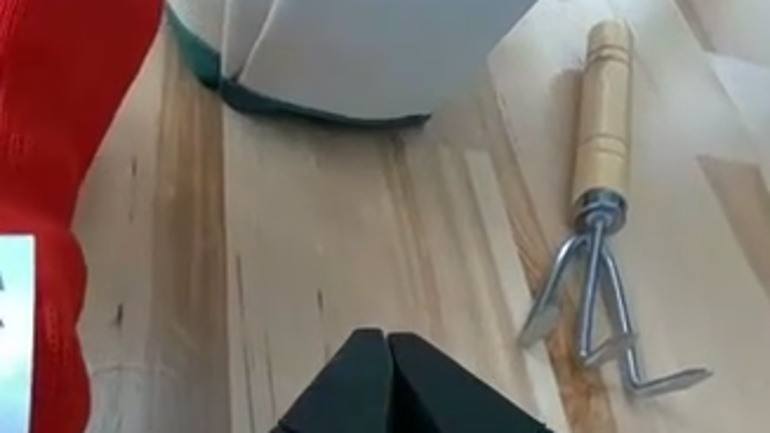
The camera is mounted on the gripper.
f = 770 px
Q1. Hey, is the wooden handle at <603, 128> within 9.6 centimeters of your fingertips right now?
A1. no

